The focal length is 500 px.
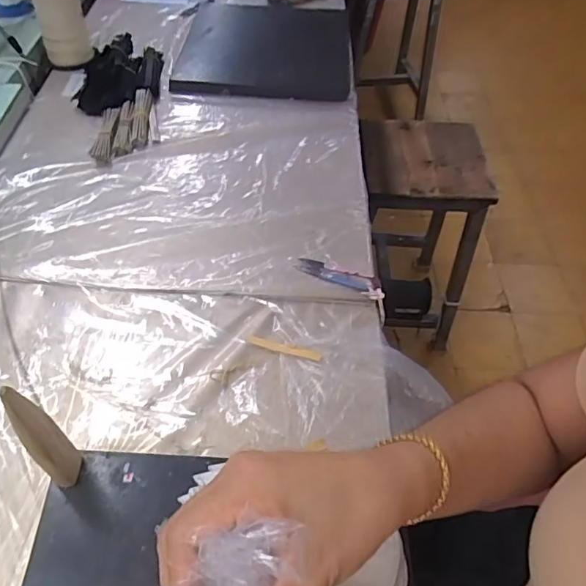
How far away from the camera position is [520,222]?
1771 mm

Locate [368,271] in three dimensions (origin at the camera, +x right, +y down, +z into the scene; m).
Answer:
(0.086, -0.025, 0.594)

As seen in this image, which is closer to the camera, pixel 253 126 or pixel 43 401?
pixel 43 401

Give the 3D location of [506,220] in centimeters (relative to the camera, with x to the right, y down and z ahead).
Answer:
(71.0, -24.3, 176.2)

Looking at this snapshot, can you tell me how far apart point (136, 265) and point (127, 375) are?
0.148m

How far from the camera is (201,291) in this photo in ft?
1.881

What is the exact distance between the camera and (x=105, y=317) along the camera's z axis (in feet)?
1.759

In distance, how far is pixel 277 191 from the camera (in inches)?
27.34

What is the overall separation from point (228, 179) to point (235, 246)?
12.8 cm

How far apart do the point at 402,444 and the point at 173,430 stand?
255 mm

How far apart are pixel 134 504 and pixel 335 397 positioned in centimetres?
21.2

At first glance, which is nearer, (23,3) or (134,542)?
(134,542)

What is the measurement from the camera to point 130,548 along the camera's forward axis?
38.4cm

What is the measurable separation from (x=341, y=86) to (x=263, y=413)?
1.968ft

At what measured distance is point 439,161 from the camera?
43.82 inches

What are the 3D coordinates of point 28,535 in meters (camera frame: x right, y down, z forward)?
(-0.222, 0.204, 0.401)

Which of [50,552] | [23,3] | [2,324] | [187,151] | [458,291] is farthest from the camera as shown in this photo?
[458,291]

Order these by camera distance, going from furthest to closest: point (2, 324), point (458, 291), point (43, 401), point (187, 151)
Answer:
point (458, 291) > point (187, 151) > point (2, 324) > point (43, 401)

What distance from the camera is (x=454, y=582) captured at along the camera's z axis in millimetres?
433

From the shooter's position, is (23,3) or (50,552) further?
(23,3)

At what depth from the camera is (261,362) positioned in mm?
528

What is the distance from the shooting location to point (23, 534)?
1.319 feet

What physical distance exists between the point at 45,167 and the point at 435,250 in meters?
1.145
